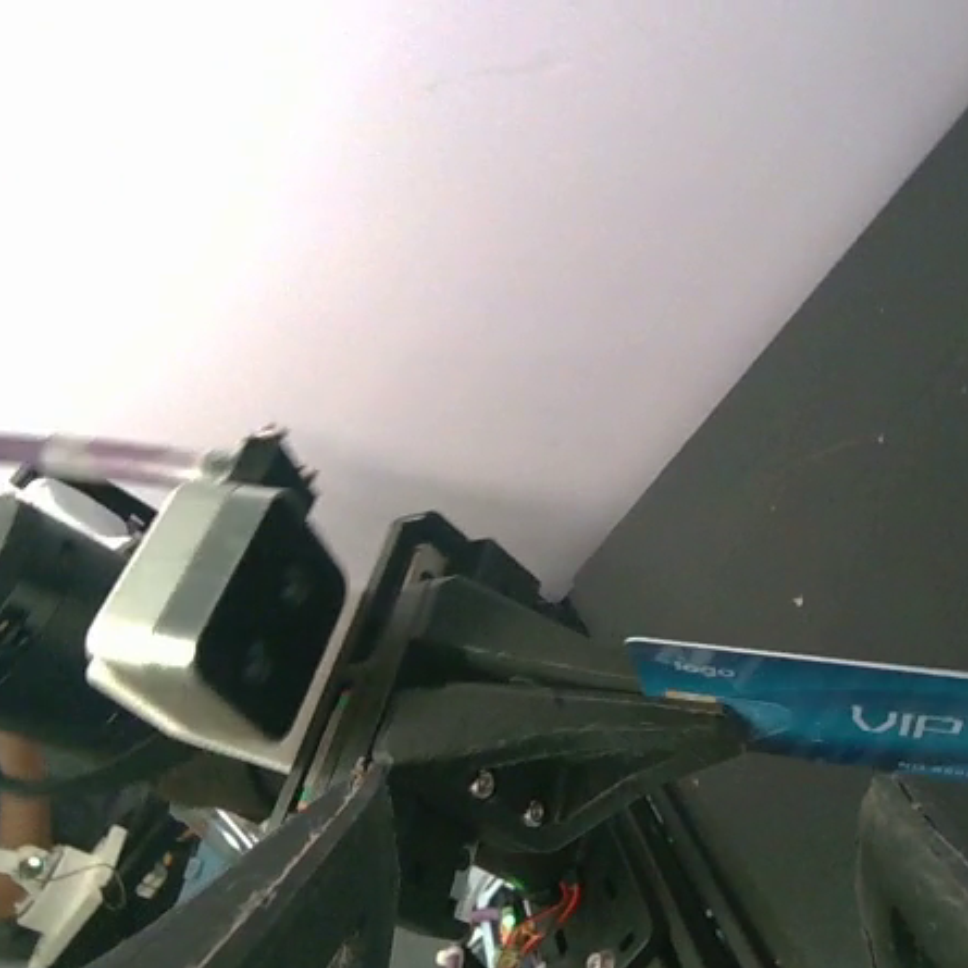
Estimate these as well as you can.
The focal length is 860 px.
Please report the distance between the lens and the card at (x=879, y=716). Give it in mm. Roughly is fine. Digits only. 171
left or right for the card at (x=879, y=716) right
